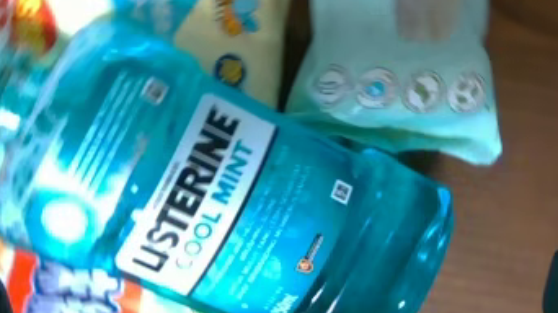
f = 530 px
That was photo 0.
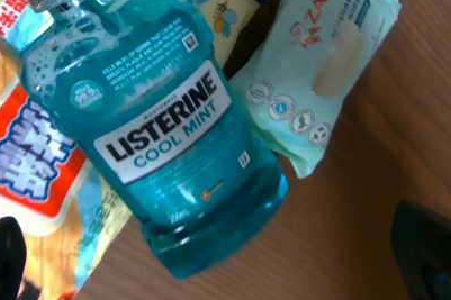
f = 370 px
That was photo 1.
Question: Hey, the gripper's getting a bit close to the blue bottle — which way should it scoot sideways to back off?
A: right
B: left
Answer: A

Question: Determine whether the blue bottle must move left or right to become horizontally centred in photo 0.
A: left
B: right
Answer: B

